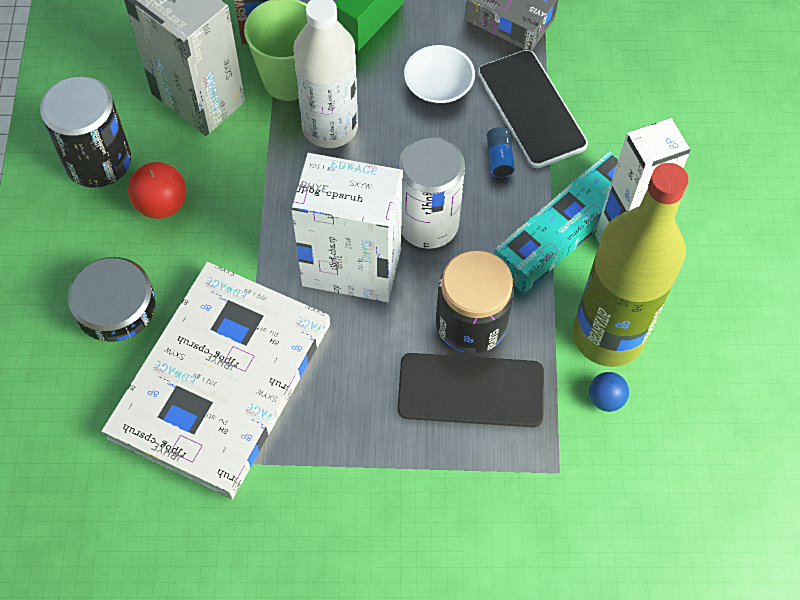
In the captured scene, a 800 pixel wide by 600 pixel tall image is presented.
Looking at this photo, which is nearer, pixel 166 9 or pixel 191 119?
pixel 166 9

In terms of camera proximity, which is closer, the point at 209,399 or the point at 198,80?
the point at 209,399

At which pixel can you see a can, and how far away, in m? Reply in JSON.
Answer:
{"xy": [431, 191], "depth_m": 1.184}

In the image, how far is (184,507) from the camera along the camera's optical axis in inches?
45.75

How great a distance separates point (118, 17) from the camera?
1427 millimetres

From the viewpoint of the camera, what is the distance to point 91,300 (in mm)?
1221

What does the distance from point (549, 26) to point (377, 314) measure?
1.412 ft

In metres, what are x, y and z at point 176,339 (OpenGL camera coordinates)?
(-0.226, -0.040, -1.215)

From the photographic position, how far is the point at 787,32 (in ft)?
4.680

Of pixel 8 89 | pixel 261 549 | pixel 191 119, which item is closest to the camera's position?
pixel 261 549

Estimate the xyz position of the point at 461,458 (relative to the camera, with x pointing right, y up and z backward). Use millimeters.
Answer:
(61, -156, -1186)

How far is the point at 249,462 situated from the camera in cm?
116.9

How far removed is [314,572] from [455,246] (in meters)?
0.379

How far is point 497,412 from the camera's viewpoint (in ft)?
3.935

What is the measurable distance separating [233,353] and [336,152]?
0.275 meters

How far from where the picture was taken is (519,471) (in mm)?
1181

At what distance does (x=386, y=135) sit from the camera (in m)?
1.355

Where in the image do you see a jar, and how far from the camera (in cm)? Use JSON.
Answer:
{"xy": [474, 301], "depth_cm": 115.5}

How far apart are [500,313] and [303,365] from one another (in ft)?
0.679
